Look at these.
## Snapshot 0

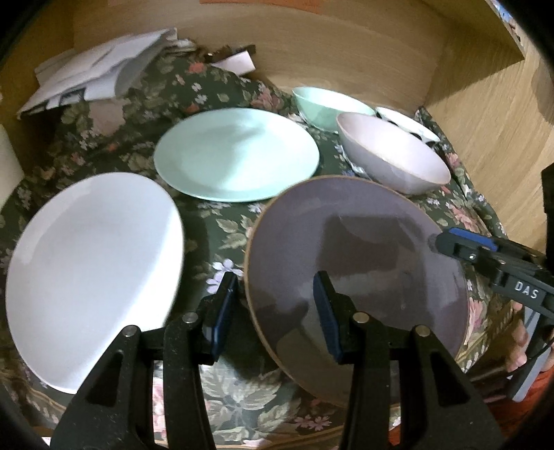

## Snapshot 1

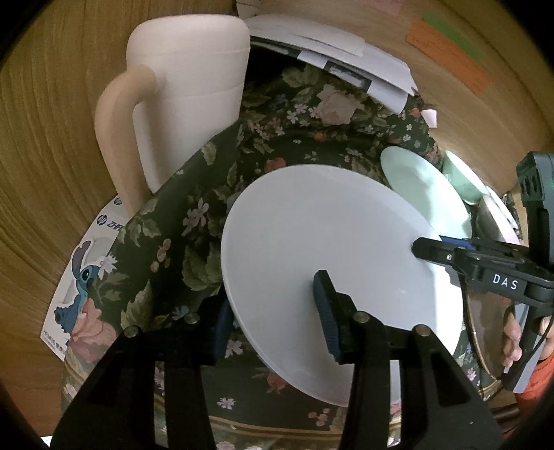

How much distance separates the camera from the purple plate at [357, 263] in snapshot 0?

About 6.1 inches.

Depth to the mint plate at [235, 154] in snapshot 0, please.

About 9.0 inches.

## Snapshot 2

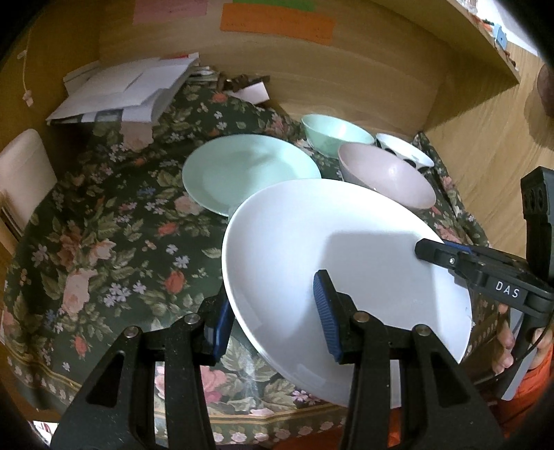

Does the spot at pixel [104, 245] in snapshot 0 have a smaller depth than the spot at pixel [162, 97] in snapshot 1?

Nope.

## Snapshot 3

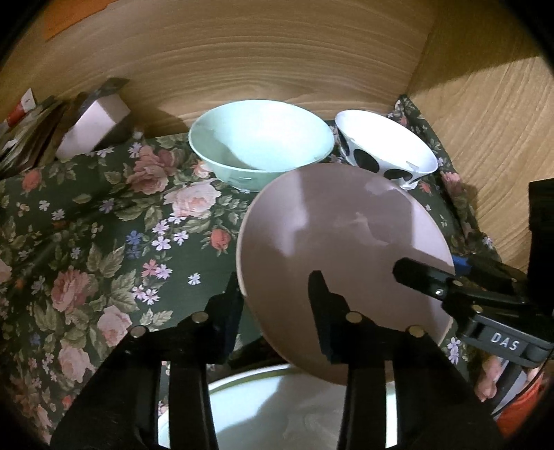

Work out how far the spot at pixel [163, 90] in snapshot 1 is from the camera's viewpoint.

About 3.3 inches.

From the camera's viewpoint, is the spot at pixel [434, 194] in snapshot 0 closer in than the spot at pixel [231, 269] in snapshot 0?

Nope.

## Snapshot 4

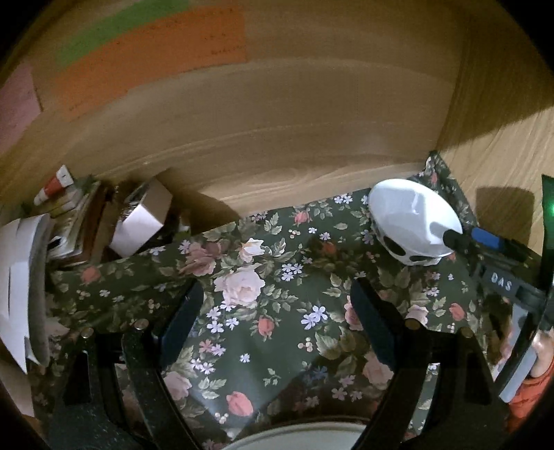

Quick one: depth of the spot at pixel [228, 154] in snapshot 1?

About 5.3 inches.

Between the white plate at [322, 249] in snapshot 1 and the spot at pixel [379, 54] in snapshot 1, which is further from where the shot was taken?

The spot at pixel [379, 54] in snapshot 1.

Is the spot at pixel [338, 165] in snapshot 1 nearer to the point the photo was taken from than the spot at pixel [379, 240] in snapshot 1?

Nope.

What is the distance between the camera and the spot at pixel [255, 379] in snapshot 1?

About 4.0 inches.

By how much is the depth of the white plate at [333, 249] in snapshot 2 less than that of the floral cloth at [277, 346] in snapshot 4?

1.4 inches.

